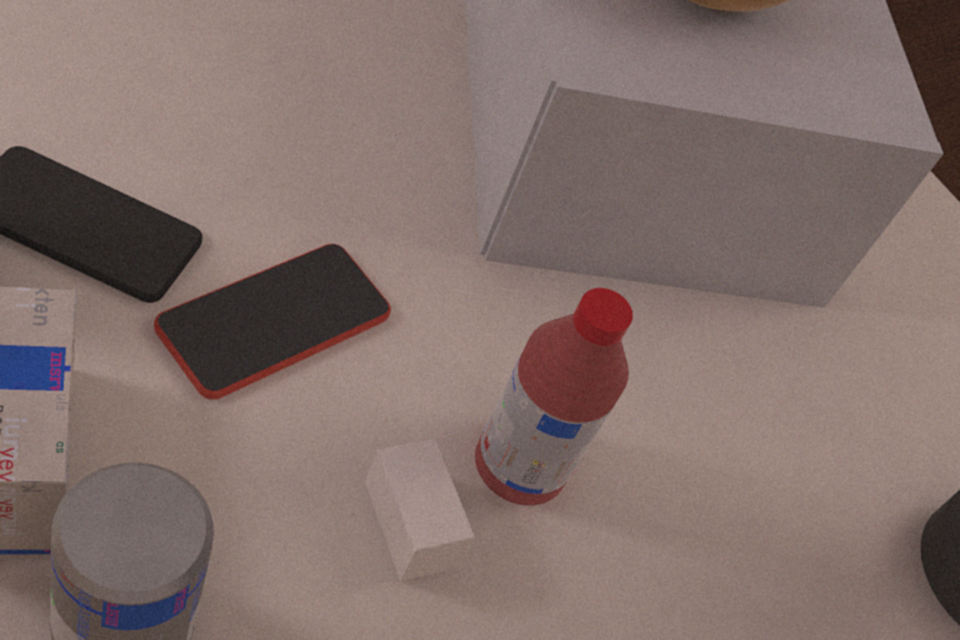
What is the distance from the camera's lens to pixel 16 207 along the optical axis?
2.689ft

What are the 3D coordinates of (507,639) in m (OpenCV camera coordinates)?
(0.016, 0.184, 0.737)

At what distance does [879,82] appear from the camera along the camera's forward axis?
0.875m

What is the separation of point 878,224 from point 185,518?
0.535 m

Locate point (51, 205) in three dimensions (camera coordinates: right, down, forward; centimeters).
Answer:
(-27.7, -7.4, 82.8)

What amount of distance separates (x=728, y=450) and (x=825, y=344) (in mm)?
141

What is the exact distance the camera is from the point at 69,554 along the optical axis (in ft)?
1.913

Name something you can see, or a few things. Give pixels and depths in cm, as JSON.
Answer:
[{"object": "bottle", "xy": [556, 400], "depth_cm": 70.9}, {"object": "can", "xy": [129, 556], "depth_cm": 59.0}]

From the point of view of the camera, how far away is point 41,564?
2.267ft

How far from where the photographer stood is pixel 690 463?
84.9 centimetres

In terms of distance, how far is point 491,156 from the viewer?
0.916 m

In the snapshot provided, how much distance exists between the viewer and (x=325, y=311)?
835mm

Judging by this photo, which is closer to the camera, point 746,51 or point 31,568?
point 31,568

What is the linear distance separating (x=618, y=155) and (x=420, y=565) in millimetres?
294

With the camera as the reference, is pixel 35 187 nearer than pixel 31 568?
No

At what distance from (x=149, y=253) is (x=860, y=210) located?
1.579ft

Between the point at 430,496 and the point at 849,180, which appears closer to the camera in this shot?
the point at 430,496

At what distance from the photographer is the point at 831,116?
83.7 cm
